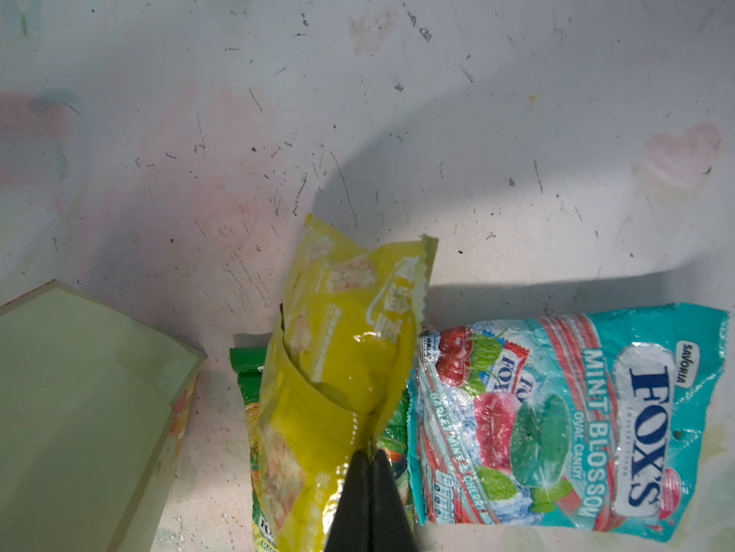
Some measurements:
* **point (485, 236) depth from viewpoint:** 7.9 inches
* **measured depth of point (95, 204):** 10.1 inches
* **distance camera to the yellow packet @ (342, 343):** 3.8 inches
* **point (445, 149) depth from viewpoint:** 7.9 inches
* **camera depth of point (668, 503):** 6.9 inches
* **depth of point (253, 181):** 9.0 inches
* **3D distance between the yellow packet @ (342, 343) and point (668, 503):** 8.8 inches
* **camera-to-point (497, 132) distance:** 7.7 inches
